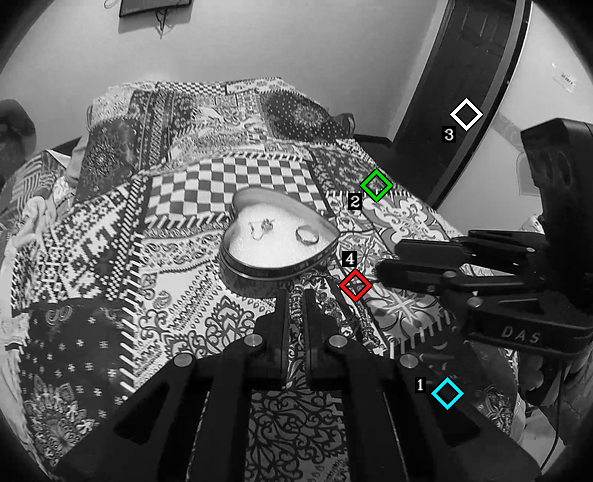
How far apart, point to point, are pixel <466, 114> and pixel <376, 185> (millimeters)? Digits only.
1661
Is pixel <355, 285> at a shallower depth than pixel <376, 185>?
Yes.
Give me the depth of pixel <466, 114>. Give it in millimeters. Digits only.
1159
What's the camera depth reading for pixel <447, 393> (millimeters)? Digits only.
45
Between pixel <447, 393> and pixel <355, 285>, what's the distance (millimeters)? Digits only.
149
